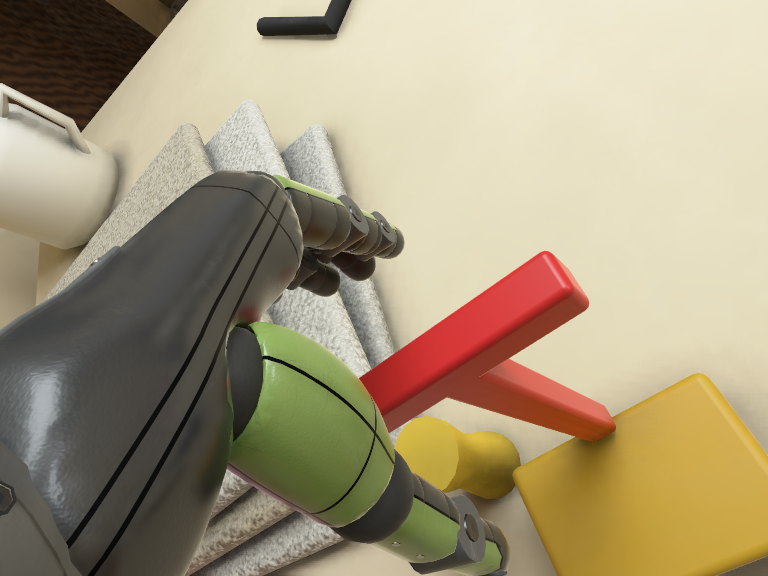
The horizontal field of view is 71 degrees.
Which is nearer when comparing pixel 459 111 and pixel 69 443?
pixel 69 443

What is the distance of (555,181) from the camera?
46.3cm

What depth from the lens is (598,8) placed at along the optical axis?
491 millimetres

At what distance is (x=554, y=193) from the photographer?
46.0cm

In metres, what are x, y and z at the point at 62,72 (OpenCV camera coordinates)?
(-0.941, -0.631, 1.587)

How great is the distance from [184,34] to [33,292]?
27.24 inches

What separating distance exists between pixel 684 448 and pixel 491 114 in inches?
13.90

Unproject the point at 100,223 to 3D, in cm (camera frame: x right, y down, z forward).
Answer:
(-52.5, -11.9, 100.3)

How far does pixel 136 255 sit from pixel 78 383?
3.4 cm

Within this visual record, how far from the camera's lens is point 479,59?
0.561 metres

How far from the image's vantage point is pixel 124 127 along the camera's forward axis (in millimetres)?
1094

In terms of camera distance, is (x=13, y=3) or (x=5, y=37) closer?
(x=5, y=37)

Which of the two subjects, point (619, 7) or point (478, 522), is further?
point (619, 7)

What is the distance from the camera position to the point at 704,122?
1.321 feet

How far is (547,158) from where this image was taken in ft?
1.558

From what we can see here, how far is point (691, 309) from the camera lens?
1.211 feet

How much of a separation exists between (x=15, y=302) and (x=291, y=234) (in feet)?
4.420

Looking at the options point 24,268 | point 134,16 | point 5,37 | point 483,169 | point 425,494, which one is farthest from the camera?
point 134,16

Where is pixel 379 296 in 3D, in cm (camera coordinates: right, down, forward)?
(-0.5, 0.9, 54.3)

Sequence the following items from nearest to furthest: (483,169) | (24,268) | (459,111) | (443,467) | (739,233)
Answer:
(443,467)
(739,233)
(483,169)
(459,111)
(24,268)

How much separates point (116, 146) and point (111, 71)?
0.910 m

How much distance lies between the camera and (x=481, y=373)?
18.5 cm

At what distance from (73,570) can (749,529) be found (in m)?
0.306
